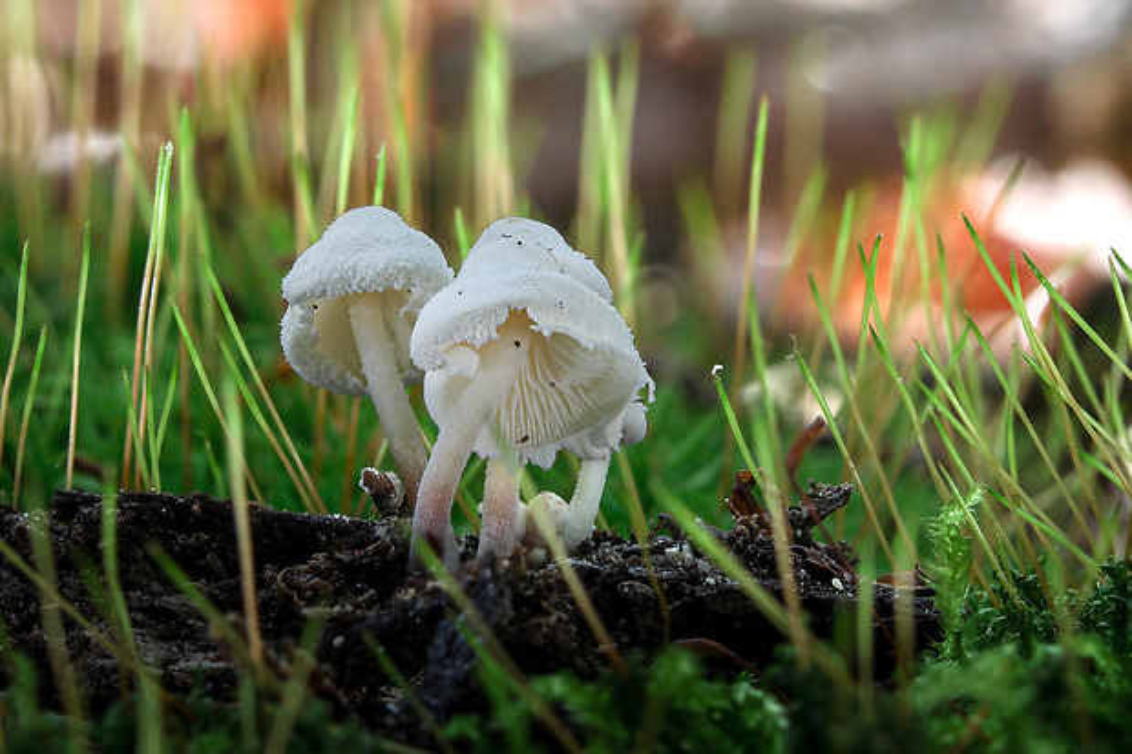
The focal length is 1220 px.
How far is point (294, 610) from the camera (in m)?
0.072
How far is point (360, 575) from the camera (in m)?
0.076
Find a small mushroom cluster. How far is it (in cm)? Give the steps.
Position in the image: (471, 364)
Opposite edges: (311, 247), (607, 462)
Span in pixels = √((607 - 311)² + (462 - 247)²) = 366 px
Real span ≈ 2.4 cm
Distance = focal length · real span / span in pixels = 1220 · 2.4 / 366 = 8.0 cm
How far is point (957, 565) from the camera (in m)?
0.071
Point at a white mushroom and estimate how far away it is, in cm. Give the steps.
Position in the image: (519, 373)
Opposite edges: (450, 566), (559, 238)
Span in pixels = √((559 - 450)² + (566 - 238)²) = 346 px
Real span ≈ 2.2 cm
Distance = focal length · real span / span in pixels = 1220 · 2.2 / 346 = 7.8 cm
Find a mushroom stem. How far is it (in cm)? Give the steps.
Position in the image: (464, 437)
Opposite edges: (415, 561), (515, 316)
Span in pixels = √((515 - 415)² + (561 - 316)²) = 265 px
Real span ≈ 1.7 cm
Distance = focal length · real span / span in pixels = 1220 · 1.7 / 265 = 7.8 cm
